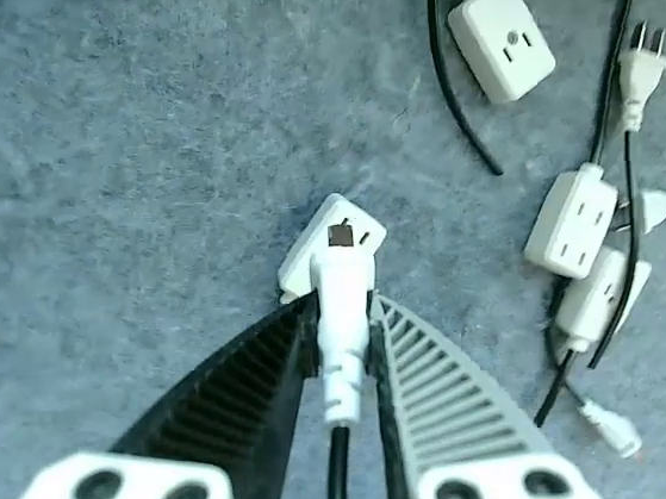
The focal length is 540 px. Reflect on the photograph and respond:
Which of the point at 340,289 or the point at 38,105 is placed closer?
the point at 340,289

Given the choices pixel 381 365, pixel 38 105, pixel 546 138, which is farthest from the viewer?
pixel 546 138

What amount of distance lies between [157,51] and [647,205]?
261mm

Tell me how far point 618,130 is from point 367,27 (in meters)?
0.149

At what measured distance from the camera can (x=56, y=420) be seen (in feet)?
0.831

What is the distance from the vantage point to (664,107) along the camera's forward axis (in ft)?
0.957

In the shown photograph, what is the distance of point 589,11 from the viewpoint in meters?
0.270

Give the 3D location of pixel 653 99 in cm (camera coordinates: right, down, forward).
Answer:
(17.6, -8.2, 29.0)

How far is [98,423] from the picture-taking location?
259mm

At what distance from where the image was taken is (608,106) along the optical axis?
11.00 inches

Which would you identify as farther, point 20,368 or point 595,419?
point 595,419

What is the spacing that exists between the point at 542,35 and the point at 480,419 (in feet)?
0.787

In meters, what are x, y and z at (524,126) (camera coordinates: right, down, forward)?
(0.099, -0.064, 0.275)

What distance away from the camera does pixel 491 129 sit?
0.892 ft

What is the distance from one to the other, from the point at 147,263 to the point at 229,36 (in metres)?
0.109

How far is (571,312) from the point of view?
11.62 inches

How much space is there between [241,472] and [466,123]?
0.729 ft

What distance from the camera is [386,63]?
0.255m

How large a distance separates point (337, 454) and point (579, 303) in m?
0.225

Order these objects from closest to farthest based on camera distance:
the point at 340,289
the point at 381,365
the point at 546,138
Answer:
the point at 381,365
the point at 340,289
the point at 546,138

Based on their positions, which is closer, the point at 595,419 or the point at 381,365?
the point at 381,365

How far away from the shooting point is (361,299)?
0.132 metres

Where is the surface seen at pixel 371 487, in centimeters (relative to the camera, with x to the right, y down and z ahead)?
(2.1, 13.1, 29.9)
